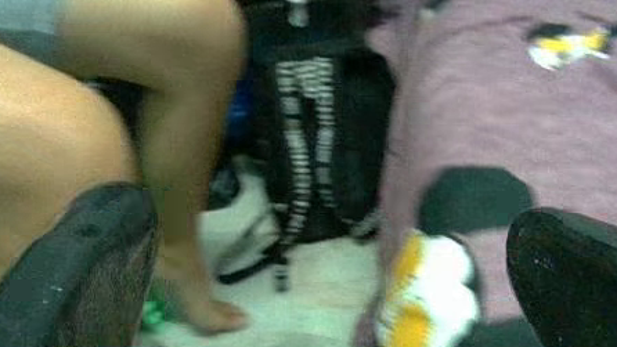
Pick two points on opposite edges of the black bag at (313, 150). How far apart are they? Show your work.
True size: about 44.5 cm
Edges: (298, 242), (337, 5)
Size in pixels = sqrt((337 - 298)^2 + (242 - 5)^2) = 240 px
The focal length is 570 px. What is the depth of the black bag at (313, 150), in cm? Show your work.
Distance from the camera = focal length * true size / size in pixels = 570 * 44.5 / 240 = 105.7 cm
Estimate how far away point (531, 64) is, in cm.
61.9
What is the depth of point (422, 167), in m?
0.535
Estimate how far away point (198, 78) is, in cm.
64.3
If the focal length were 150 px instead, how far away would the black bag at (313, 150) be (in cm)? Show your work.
Distance from the camera = focal length * true size / size in pixels = 150 * 44.5 / 240 = 27.8 cm
